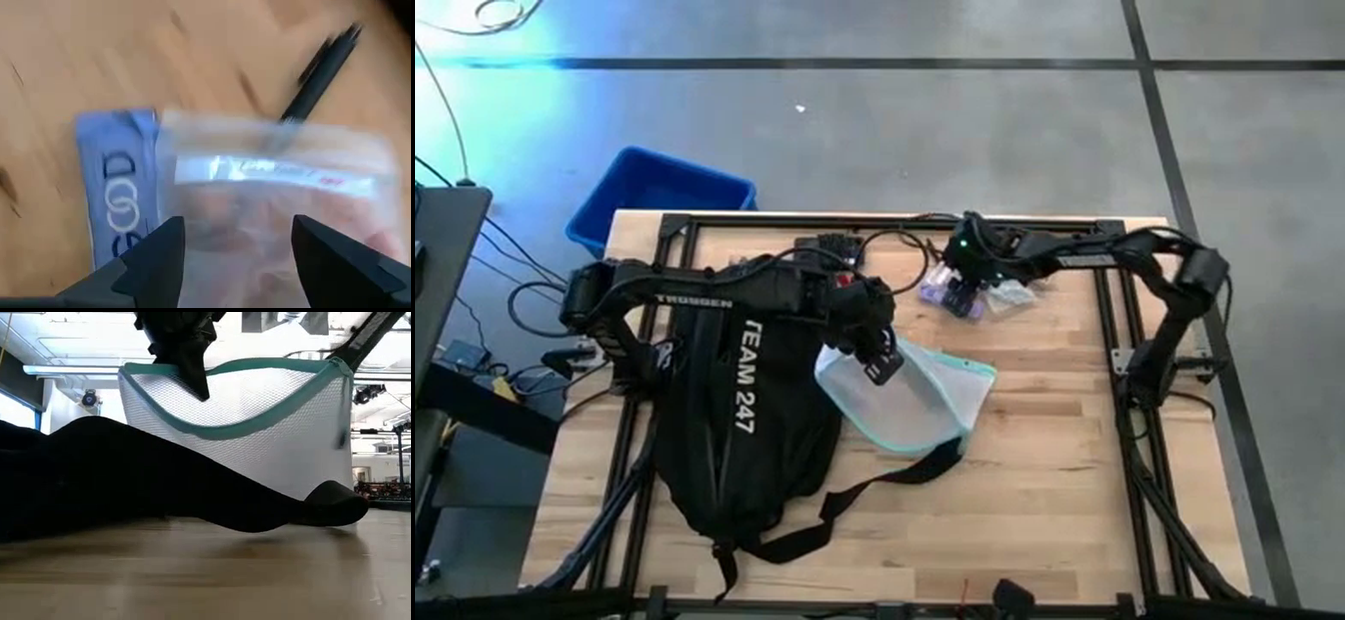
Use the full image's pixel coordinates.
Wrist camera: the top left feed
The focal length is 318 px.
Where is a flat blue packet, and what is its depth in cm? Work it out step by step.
Pixel: (119, 209)
Edge pixels: (85, 191), (155, 187)
Span in the image = √((155 − 85)² + (191 − 187)²) = 70 px
Real span ≈ 2.8 cm
Distance = focal length × real span ÷ span in the image = 318 × 2.8 ÷ 70 = 12.7 cm
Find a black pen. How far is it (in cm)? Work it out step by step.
Pixel: (319, 67)
Edge pixels: (309, 64), (332, 80)
Span in the image = √((332 − 309)² + (80 − 64)²) = 28 px
Real span ≈ 1.3 cm
Distance = focal length × real span ÷ span in the image = 318 × 1.3 ÷ 28 = 14.8 cm
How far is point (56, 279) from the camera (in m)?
0.129
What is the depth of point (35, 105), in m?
0.139
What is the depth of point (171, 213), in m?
0.129
